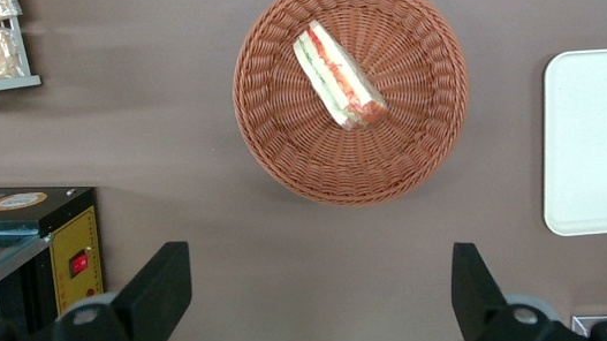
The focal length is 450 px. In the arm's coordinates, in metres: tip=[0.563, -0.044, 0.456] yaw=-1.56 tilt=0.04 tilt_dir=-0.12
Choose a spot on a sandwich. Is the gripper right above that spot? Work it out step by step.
Sandwich: at (338, 75)
Spot straight below the gripper: (344, 112)
Gap right in the picture: about -0.007 m
Gap up in the picture: about 0.041 m
Picture right, in the arm's axes = (cos(yaw), sin(yaw)) = (cos(-1.56), sin(-1.56)) = (0.011, -1.000)
Picture up, in the arm's axes = (-sin(yaw), cos(yaw)) = (1.000, 0.011)
Move = gap right * picture right + gap up * picture up = -0.007 * (0.011, -1.000) + 0.041 * (1.000, 0.011) = (0.041, 0.007) m
Target = tip + move = (0.563, -0.044) + (0.041, 0.007) = (0.604, -0.037) m
Distance to move = sqrt(0.041^2 + 0.007^2) = 0.042 m
Lined up (within 0.02 m)? 0.042 >= 0.02, so no
